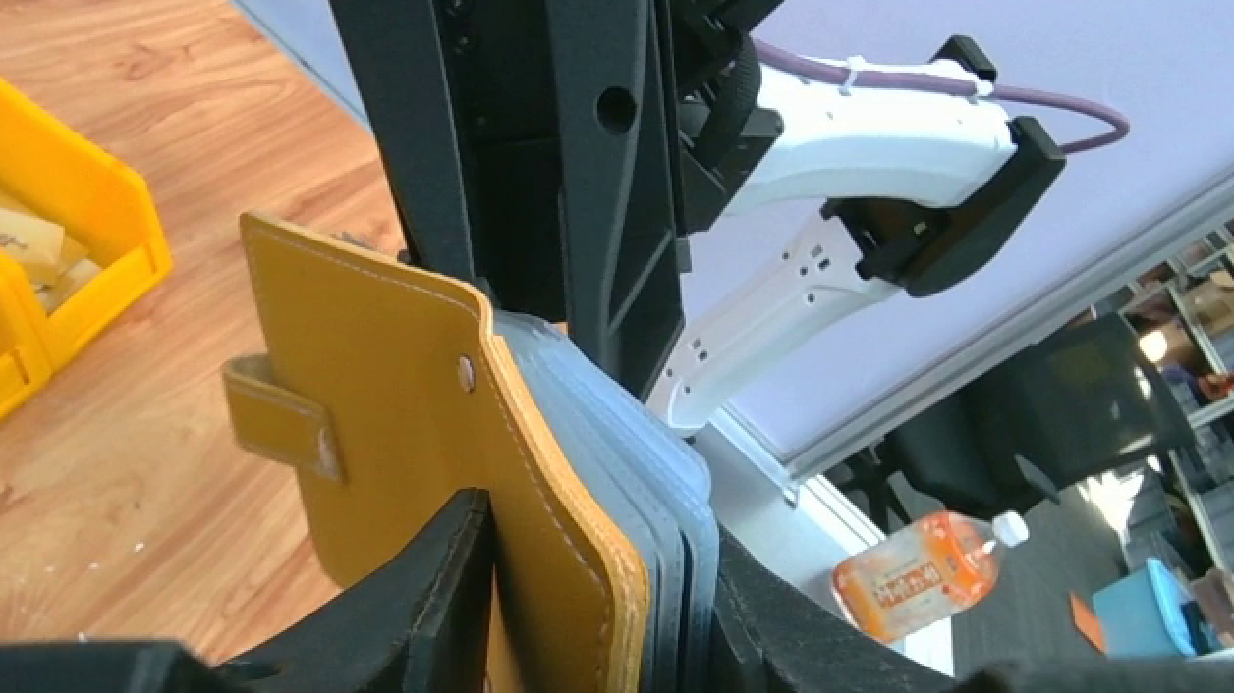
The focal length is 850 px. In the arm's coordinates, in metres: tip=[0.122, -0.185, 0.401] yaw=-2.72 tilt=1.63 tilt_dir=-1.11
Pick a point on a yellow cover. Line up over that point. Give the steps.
Yellow cover: at (395, 401)
Where the gripper would land: below the image
Gap right in the image ≈ -0.031 m
Gap up in the image ≈ 0.021 m
Image right, in the arm's axes = (cos(yaw), sin(yaw)) = (cos(-2.72), sin(-2.72)) = (-0.912, -0.409)
Image up, in the arm's axes = (-sin(yaw), cos(yaw)) = (0.409, -0.912)
Move = gap right × image right + gap up × image up = -0.031 × (-0.912, -0.409) + 0.021 × (0.409, -0.912) = (0.037, -0.006) m
New position = tip + move = (0.122, -0.185) + (0.037, -0.006) = (0.159, -0.191) m
Distance to move = √(0.037² + (-0.006)²) = 0.037 m
Already lined up (within 0.02 m)? 0.037 ≥ 0.02, so no
